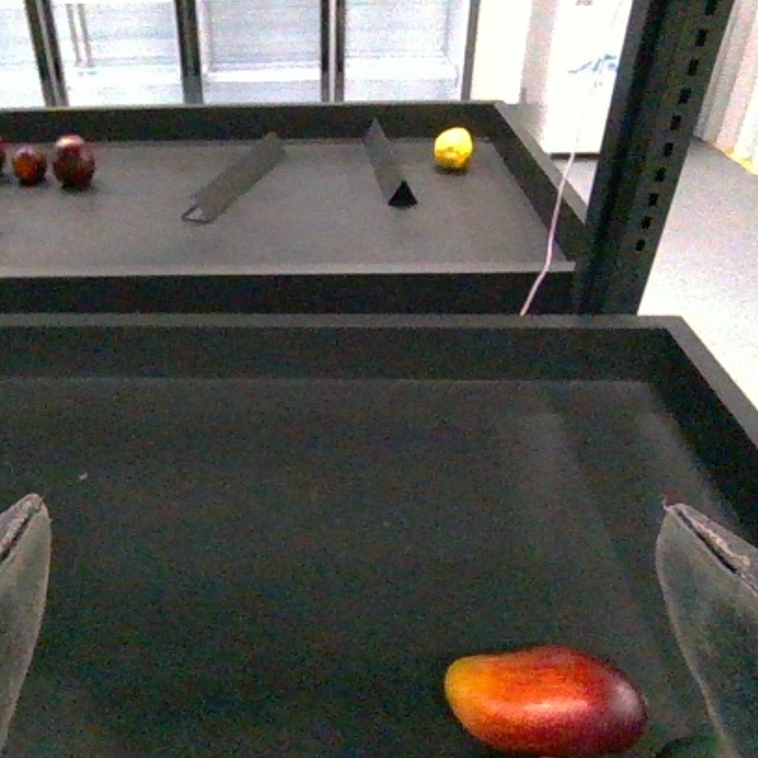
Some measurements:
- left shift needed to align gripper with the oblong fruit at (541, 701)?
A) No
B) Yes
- A
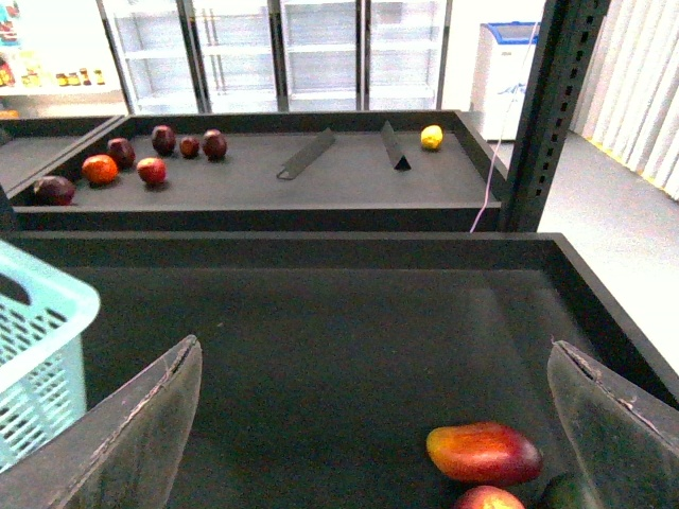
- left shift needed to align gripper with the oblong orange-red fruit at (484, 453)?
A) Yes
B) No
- B
